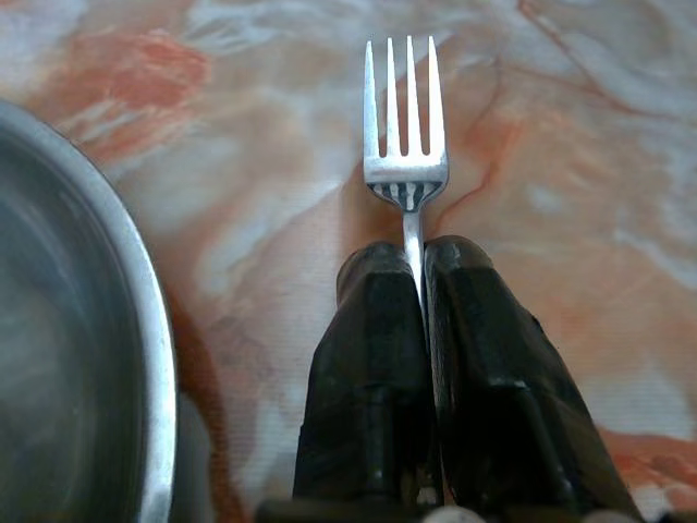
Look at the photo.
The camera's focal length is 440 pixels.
What's the z-distance of the spot at 254,414 from the camera? Answer in centimeters. Reply in plain English. Answer: Around 10.2 centimetres.
How far is the spot at 254,414 away from the spot at 243,445? Answer in centimeters. Reply in plain English. Answer: I get 0.7 centimetres.
Is the spot at 688,88 at less than 9 centimetres from the camera? Write 1 for yes and 0 for no. Answer: 0
In this picture, how far from the camera is the spot at 243,445? Answer in centimeters. Reply in plain English. Answer: The spot at 243,445 sits about 9.9 centimetres away.
the spot at 19,277 or the spot at 477,316 nearer to camera
Reply in plain English. Answer: The spot at 477,316 is nearer.
Which is nearest the camera out of the spot at 158,25 and the spot at 29,228? Reply in plain English. Answer: Looks like the spot at 29,228.
